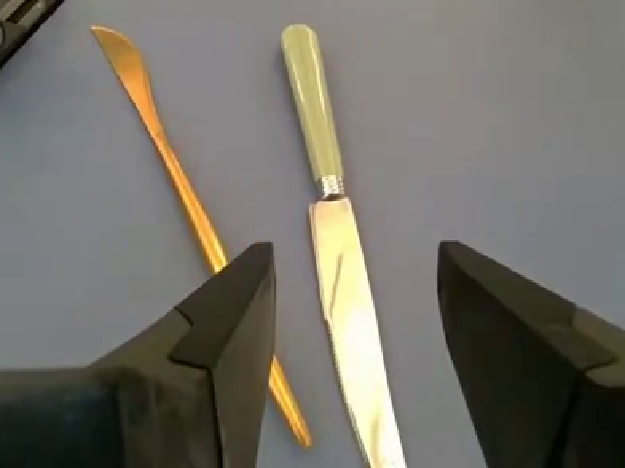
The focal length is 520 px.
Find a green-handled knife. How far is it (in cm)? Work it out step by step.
Location: (346, 300)
Edge pixels: (315, 253), (359, 244)
Apparent size = √((359 − 315)² + (253 − 244)²) = 45 px
True size ≈ 1.9 cm
Depth = focal length × true size / apparent size = 520 × 1.9 / 45 = 22.0 cm
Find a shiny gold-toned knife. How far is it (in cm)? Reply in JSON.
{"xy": [123, 54], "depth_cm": 26.1}
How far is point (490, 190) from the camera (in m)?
0.243
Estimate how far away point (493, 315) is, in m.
0.080
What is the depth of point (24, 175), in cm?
21.5
